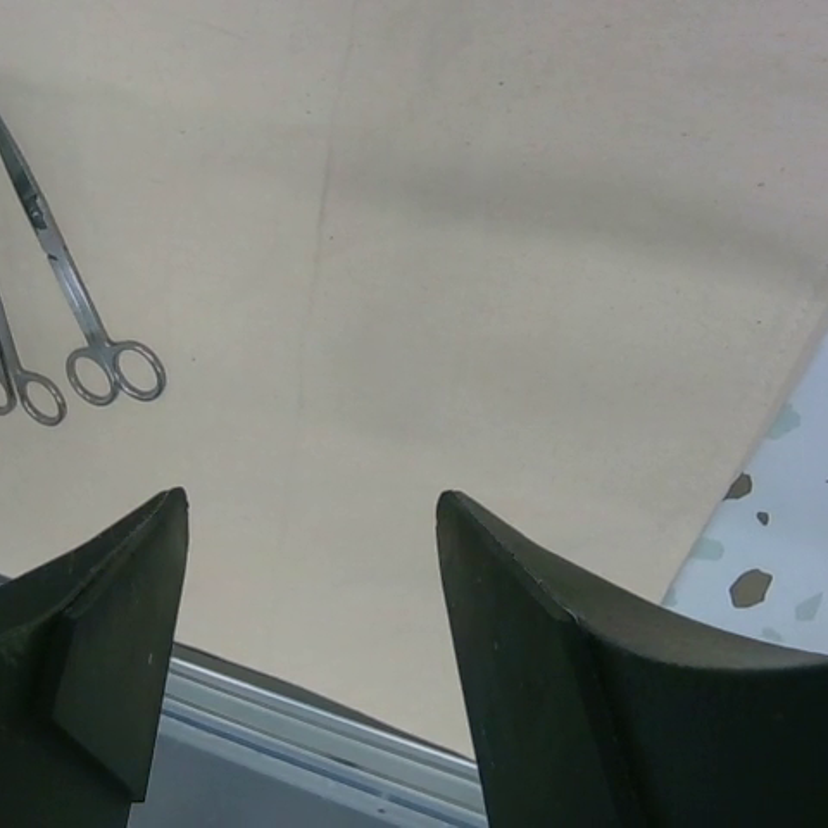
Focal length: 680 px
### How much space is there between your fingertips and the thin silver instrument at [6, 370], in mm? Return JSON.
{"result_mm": 240}

